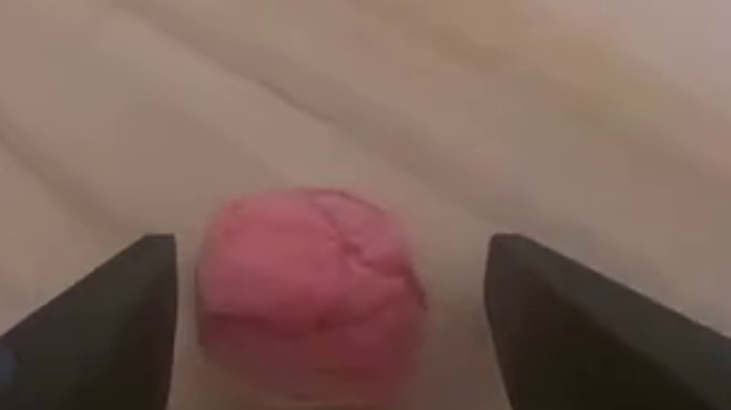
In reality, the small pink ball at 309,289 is 0.031 m wide.
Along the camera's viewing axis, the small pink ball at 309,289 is 0.105 m out.
